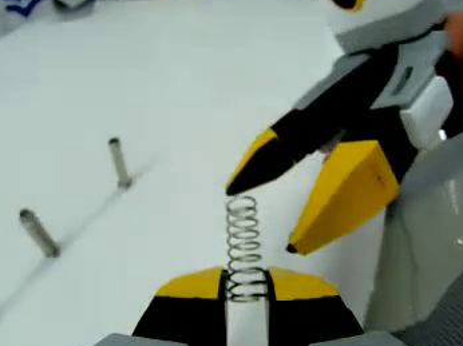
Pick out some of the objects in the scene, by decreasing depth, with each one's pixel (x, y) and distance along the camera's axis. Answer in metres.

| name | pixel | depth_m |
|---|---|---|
| metal cylinder | [125, 181] | 0.268 |
| metal cylinder | [30, 221] | 0.169 |

